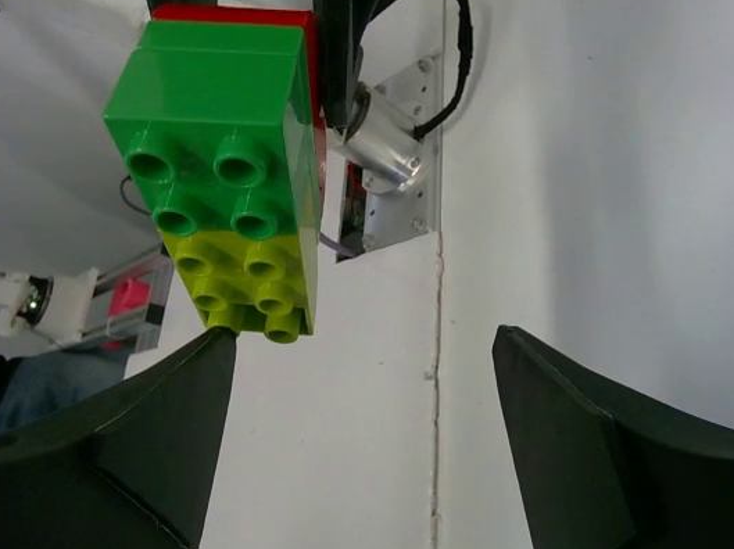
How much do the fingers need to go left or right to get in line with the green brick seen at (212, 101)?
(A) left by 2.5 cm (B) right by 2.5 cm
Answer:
A
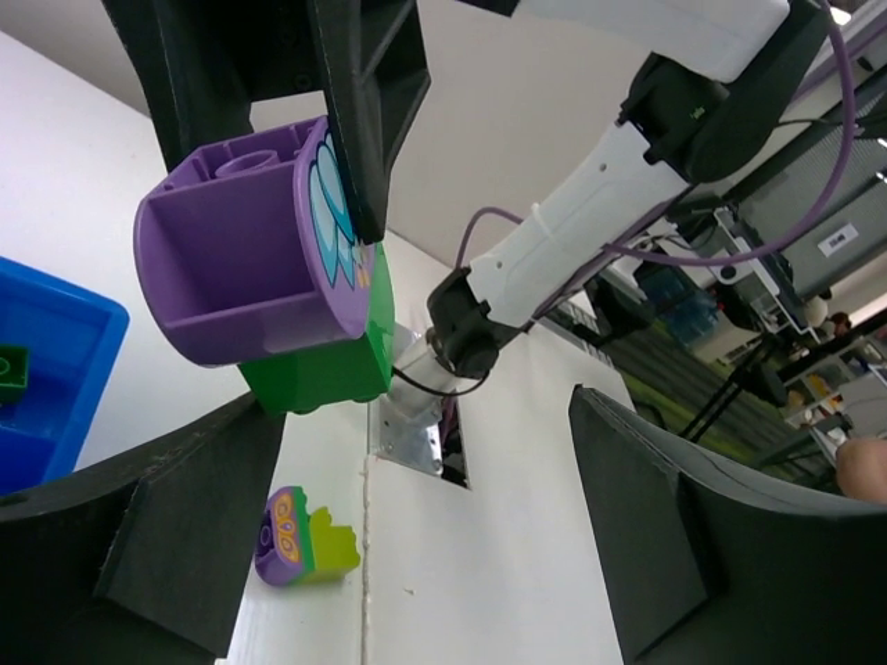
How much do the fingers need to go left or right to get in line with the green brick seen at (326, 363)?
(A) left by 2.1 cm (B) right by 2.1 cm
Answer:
A
